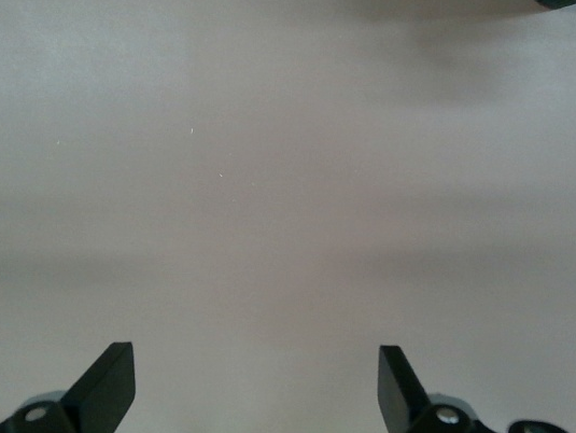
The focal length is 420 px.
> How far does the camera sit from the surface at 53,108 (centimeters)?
51.9 cm.
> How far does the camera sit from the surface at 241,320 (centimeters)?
59.9 cm.
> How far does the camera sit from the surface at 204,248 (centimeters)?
57.0 cm.
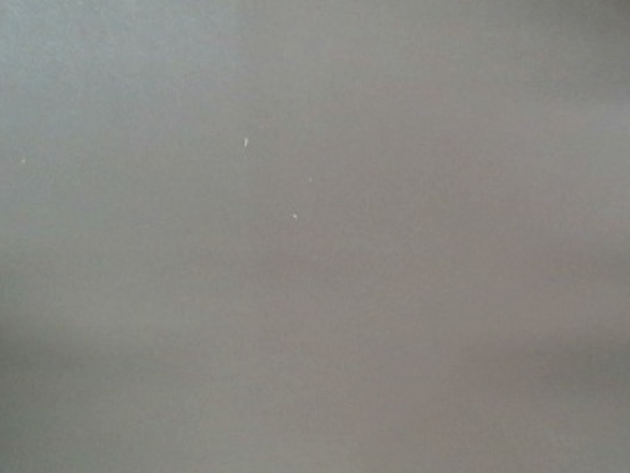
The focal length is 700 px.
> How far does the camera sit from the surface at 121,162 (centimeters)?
56.1 cm.
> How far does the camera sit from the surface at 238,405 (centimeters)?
59.1 cm.
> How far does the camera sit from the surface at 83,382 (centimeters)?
60.3 cm.
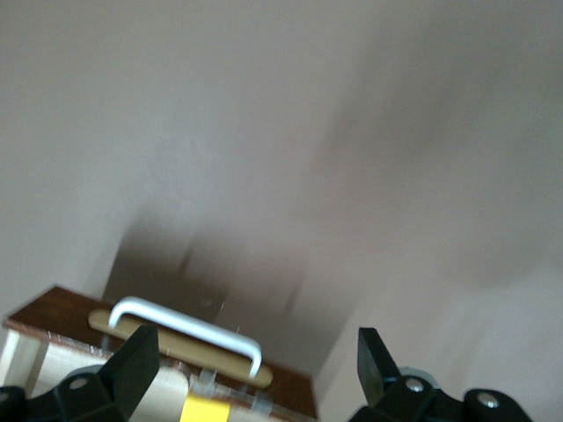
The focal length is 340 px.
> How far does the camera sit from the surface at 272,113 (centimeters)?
45.1 cm.
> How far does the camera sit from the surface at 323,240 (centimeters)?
49.6 cm.
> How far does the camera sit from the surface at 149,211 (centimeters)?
48.0 cm.
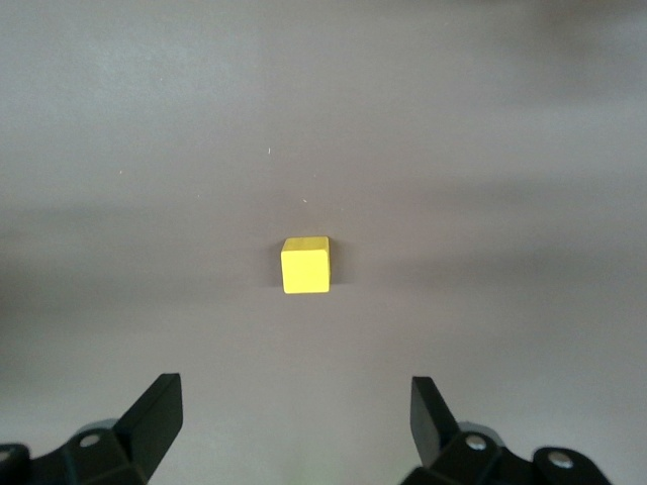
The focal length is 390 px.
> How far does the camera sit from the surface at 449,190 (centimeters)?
43.2 cm.
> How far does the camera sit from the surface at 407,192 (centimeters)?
43.5 cm.
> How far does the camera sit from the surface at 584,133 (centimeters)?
40.6 cm.
